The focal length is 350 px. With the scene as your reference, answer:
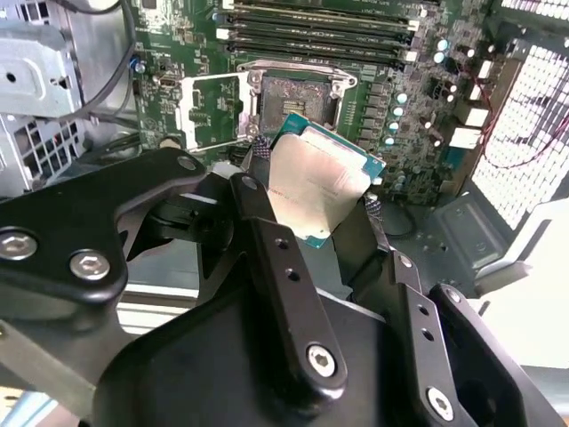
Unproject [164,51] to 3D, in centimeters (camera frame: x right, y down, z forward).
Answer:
(-9.9, -13.4, 29.2)

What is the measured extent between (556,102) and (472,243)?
4.30 inches

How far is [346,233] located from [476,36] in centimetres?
23.6

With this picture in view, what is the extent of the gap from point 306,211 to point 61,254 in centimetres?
10.6

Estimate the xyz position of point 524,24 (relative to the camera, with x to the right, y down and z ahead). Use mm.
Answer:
(163, -126, 235)

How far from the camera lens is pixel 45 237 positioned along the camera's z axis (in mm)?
62

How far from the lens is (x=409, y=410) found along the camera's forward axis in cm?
6.4

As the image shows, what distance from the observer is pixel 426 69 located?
0.295m

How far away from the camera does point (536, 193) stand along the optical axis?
233 mm

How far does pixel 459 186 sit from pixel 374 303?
26.3 centimetres

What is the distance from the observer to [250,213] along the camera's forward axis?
96 millimetres

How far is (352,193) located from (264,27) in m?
0.193

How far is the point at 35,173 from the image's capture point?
284mm

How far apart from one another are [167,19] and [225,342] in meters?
0.289

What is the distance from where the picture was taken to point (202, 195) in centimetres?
10.3

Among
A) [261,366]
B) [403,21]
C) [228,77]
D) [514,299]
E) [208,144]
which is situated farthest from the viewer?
[208,144]

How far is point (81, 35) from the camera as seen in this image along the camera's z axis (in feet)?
0.981

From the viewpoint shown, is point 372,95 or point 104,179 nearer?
point 104,179

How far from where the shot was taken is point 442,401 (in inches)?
2.61

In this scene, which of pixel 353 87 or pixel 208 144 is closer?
pixel 353 87

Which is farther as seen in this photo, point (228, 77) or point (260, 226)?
point (228, 77)

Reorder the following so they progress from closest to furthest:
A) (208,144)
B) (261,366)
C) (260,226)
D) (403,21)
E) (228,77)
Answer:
1. (261,366)
2. (260,226)
3. (403,21)
4. (228,77)
5. (208,144)

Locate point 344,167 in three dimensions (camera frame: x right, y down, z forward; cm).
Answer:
(2.5, -1.8, 14.2)
